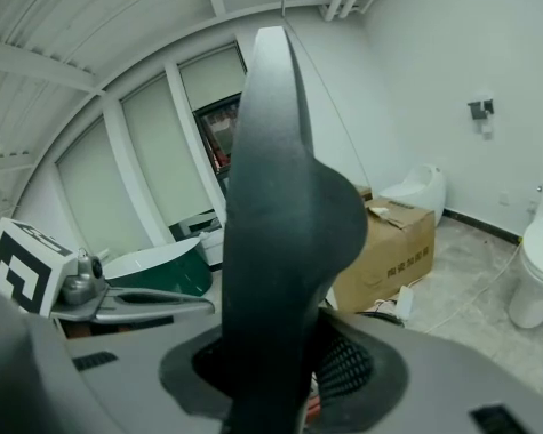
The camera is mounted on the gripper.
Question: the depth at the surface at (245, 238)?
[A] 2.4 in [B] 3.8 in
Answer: A

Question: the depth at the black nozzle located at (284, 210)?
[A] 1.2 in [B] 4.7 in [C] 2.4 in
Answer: C

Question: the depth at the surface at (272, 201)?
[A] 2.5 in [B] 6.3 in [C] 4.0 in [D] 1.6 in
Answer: A

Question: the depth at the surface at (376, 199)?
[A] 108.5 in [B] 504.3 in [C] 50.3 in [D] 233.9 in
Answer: C

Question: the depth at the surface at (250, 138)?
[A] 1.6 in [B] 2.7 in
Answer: B

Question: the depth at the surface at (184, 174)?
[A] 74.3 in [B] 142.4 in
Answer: A

